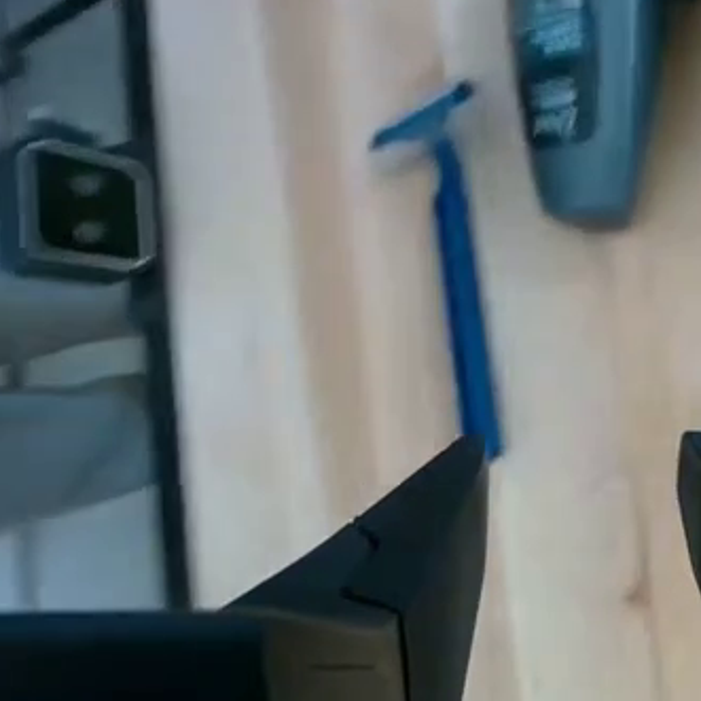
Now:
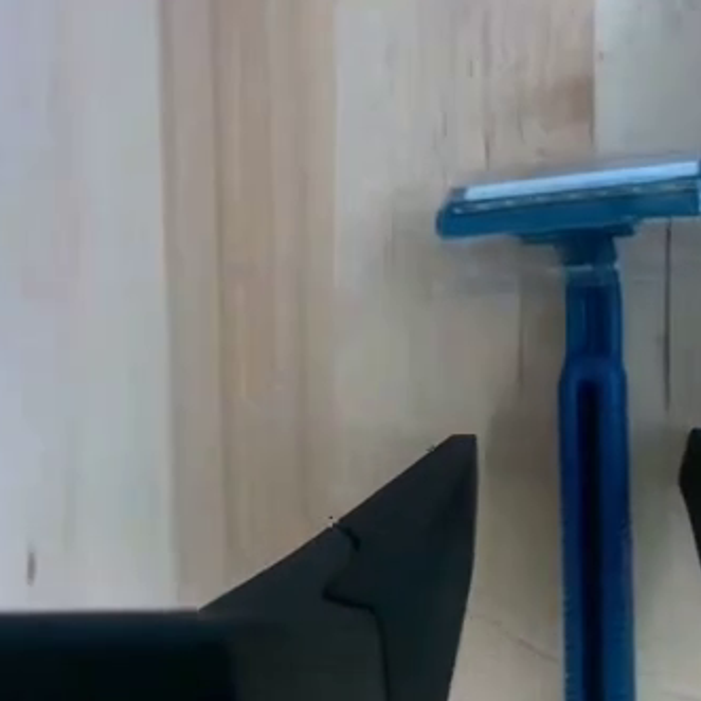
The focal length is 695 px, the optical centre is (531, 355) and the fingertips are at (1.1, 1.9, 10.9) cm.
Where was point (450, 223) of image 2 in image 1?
[376, 144]
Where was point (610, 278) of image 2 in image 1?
[445, 144]
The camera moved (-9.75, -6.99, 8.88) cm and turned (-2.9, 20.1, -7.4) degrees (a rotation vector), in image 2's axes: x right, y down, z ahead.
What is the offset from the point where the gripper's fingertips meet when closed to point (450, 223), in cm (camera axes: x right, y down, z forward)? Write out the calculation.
Same point in image 1: (376, 144)
Lens distortion: small
Without the rotation = (376, 144) rotated by (2.9, -20.1, 7.4) degrees = (119, 30)
Shift in x = 119 - 450 = -331 px
Pixels from centre = 119 - 531 = -412 px
Depth = (focal length · move right - pixels from centre · move ahead) / shift = (695 · (-9.75) - (-412) · 8.88) / (-331) = (-6776.25 - (-3658.56)) / (-331) = -3117.69 / (-331) = 9.4 cm
Right of the camera = (x - centre x) · depth / focal length = (450 - 531) · 9.4 / 695 = -1.1 cm
Down from the camera = (y - centre y) · depth / focal length = (223 - 355) · 9.4 / 695 = -1.8 cm
From the fingertips = (right, down, depth) - fingertips = (-1.1, -1.8, 9.4) - (1.1, 1.9, 10.9) = (-2.2, -3.7, -1.5) cm
Between the fingers? no
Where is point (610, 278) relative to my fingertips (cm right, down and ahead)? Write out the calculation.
Same point in image 1: (445, 144)
Lens distortion: small
Without the rotation = (445, 144) rotated by (2.9, -20.1, 7.4) degrees = (207, 52)
Shift in x = 207 - 610 = -403 px
Pixels from centre = 207 - 531 = -324 px
Depth = (focal length · move right - pixels from centre · move ahead) / shift = (695 · (-9.75) - (-324) · 8.88) / (-403) = (-6776.25 - (-2877.12)) / (-403) = -3899.13 / (-403) = 9.7 cm
Right of the camera = (x - centre x) · depth / focal length = (610 - 531) · 9.7 / 695 = 1.1 cm
Down from the camera = (y - centre y) · depth / focal length = (278 - 355) · 9.7 / 695 = -1.1 cm
From the fingertips = (right, down, depth) - fingertips = (1.1, -1.1, 9.7) - (1.1, 1.9, 10.9) = (0.0, -3.0, -1.2) cm
Between the fingers? no
